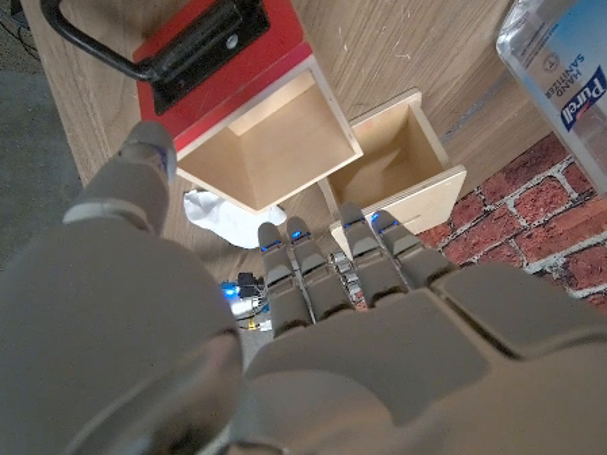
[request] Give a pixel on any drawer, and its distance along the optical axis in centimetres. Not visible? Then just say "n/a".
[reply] (269, 139), 30.1cm
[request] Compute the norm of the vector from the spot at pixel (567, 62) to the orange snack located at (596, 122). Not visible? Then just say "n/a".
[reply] n/a
